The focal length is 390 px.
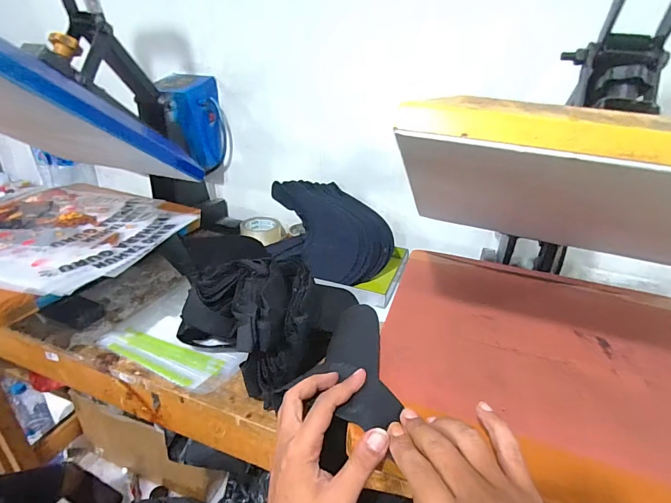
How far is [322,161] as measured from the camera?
0.895m

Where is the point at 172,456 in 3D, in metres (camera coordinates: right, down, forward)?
(-0.378, 0.475, 0.897)

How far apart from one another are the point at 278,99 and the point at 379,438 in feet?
2.569

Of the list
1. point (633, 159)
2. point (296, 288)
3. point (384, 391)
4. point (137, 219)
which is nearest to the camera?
point (633, 159)

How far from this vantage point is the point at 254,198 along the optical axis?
1006 millimetres

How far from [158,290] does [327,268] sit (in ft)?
1.123

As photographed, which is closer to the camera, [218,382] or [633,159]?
[633,159]

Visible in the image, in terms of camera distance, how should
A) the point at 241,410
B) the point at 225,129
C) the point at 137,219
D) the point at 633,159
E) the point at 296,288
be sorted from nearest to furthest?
the point at 633,159
the point at 241,410
the point at 296,288
the point at 137,219
the point at 225,129

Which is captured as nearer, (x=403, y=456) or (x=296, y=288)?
(x=403, y=456)

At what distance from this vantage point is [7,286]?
20.03 inches

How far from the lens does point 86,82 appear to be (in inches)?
25.98

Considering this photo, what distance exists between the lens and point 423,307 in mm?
503

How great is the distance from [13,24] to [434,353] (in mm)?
1512

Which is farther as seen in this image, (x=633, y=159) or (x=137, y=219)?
(x=137, y=219)

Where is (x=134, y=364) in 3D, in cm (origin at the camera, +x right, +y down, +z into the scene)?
(-30.7, 17.3, 59.1)

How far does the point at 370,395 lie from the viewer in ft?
1.215

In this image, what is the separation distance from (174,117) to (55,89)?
1.197 ft

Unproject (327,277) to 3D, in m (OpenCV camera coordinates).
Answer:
(-0.018, 0.054, 0.814)

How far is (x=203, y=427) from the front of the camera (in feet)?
1.923

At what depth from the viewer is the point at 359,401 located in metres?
0.364

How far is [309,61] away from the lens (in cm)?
85.5

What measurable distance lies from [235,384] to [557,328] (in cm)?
44.0

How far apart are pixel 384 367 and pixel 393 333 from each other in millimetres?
58
